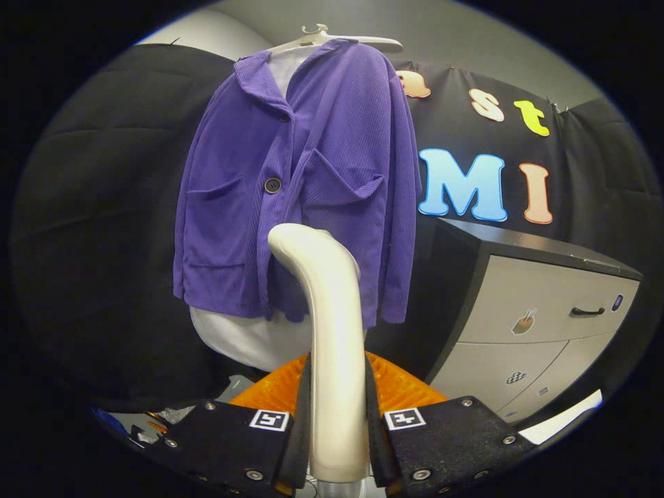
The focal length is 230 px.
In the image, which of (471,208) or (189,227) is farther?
(471,208)

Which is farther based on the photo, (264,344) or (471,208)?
(471,208)

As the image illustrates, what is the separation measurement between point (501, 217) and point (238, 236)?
86.1 cm

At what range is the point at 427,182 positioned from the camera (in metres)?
0.749

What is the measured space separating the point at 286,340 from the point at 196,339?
87.7 centimetres

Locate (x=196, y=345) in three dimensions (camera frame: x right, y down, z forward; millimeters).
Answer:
(-655, 522, 854)

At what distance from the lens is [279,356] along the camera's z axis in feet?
0.990

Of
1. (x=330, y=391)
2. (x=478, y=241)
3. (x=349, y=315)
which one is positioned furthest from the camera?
(x=478, y=241)

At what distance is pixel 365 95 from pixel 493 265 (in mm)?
308

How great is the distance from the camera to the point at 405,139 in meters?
0.260

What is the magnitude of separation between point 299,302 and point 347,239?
99 mm

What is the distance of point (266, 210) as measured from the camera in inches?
10.17

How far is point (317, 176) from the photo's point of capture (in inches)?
9.79

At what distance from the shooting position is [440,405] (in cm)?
5.9

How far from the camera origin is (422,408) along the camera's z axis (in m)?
0.060

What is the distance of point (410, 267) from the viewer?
0.912 feet

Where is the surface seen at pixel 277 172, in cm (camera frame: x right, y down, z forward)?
(-6.8, -10.9, 26.2)

